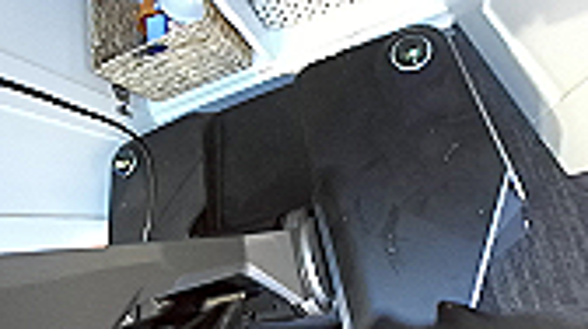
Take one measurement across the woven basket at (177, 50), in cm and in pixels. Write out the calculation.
Real size ≈ 36.6 cm
Edges: (92, 50), (250, 50)
Size in the image = 250 - 92 = 158 px
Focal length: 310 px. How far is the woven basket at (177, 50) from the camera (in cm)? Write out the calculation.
Depth = focal length × real size / size in the image = 310 × 36.6 / 158 = 71.8 cm
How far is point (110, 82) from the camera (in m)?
0.76
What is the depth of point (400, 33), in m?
0.45
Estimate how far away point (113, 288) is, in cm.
14.7
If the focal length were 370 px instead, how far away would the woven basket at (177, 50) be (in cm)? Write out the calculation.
Depth = focal length × real size / size in the image = 370 × 36.6 / 158 = 85.7 cm
